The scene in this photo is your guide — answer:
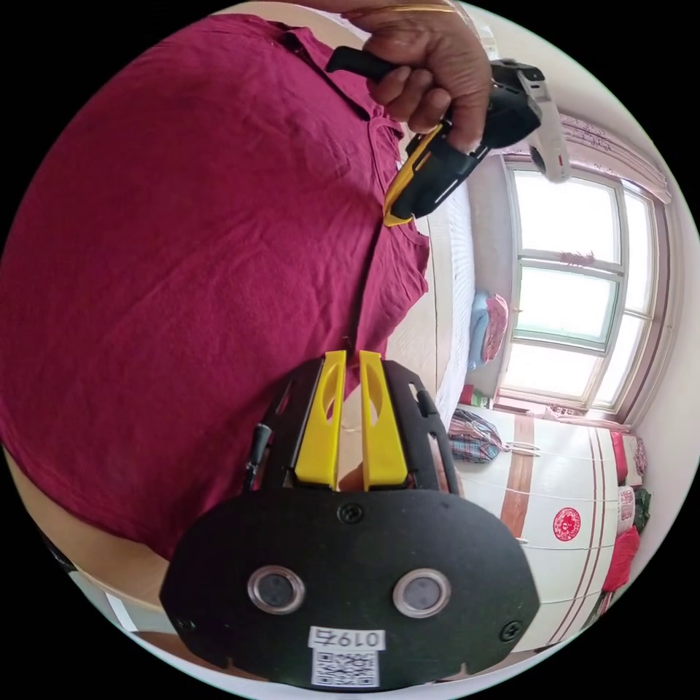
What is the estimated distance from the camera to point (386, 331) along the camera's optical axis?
356mm

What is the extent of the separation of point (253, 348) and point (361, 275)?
0.20 meters

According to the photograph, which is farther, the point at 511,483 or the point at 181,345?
the point at 511,483

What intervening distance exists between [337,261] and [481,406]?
13.273 feet

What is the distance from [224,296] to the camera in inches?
5.95

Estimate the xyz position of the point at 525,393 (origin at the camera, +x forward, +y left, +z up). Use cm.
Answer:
(322.9, -355.0, -79.1)

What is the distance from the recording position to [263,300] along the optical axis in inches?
7.15

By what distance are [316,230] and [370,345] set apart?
0.19 m

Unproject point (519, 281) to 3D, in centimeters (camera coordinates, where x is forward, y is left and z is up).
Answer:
(240.0, -259.5, 113.4)

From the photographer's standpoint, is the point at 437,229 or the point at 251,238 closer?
the point at 251,238

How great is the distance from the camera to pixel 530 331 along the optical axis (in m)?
2.78

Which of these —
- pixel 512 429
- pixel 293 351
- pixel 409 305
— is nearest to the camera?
pixel 293 351

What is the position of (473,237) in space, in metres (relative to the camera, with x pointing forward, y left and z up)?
(2.301, -1.721, 1.651)

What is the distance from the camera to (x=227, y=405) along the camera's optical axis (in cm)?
16.3

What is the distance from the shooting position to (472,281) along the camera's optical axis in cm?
212.9

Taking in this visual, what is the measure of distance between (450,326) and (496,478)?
255.6 cm

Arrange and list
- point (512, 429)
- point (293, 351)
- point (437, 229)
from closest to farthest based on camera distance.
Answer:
point (293, 351), point (437, 229), point (512, 429)

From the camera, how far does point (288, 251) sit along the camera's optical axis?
19.3cm

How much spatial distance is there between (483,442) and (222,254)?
3.27m

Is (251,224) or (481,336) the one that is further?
(481,336)

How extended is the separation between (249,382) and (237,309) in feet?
0.23

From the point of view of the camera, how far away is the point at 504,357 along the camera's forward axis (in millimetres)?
3014

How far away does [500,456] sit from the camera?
2.30m
